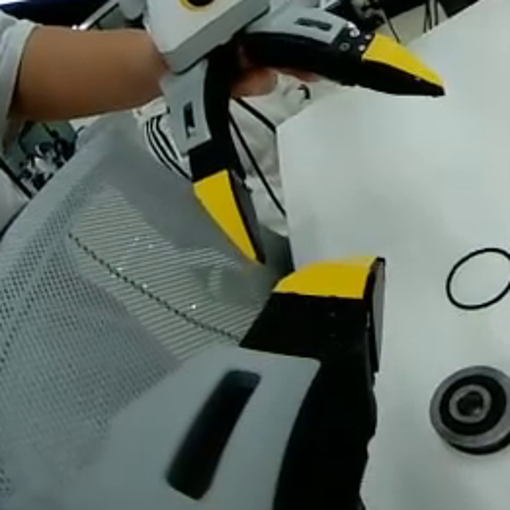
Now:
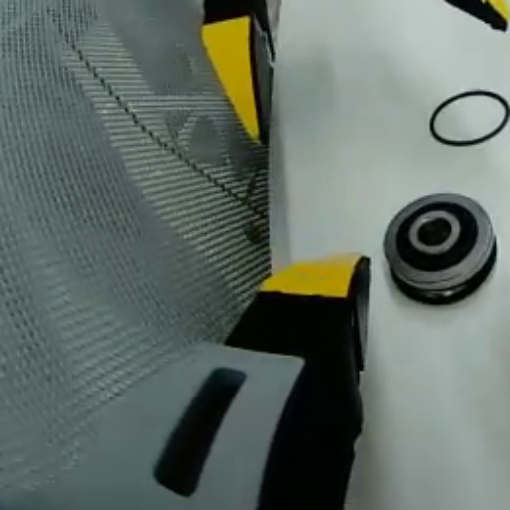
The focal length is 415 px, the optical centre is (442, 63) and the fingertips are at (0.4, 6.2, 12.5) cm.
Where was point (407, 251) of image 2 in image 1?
[449, 420]
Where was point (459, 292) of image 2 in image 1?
[497, 445]
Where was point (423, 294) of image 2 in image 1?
[466, 447]
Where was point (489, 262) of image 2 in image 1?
out of view
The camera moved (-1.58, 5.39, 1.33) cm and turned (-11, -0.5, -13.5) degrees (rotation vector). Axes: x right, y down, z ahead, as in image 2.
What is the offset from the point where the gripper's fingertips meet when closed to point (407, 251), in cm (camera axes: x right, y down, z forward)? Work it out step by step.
Match in image 1: (449, 420)
Lens distortion: too large to triangulate
Depth ≈ 14.1 cm
Right of the camera ≈ -1.3 cm
Down from the camera ≈ 6.9 cm
From the fingertips = (right, down, depth) - fingertips = (-1.3, 6.9, 14.1) - (0.4, 6.2, 12.5) = (-1.7, 0.7, 1.6) cm
Would the fingertips close on that exact spot? no
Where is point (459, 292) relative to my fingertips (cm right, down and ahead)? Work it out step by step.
Match in image 1: (497, 445)
Lens distortion: too large to triangulate
Depth ≈ 13.3 cm
Right of the camera ≈ 0.6 cm
Down from the camera ≈ 8.2 cm
From the fingertips = (right, down, depth) - fingertips = (0.6, 8.2, 13.3) - (0.4, 6.2, 12.5) = (0.2, 2.0, 0.8) cm
Would the fingertips close on that exact spot? no
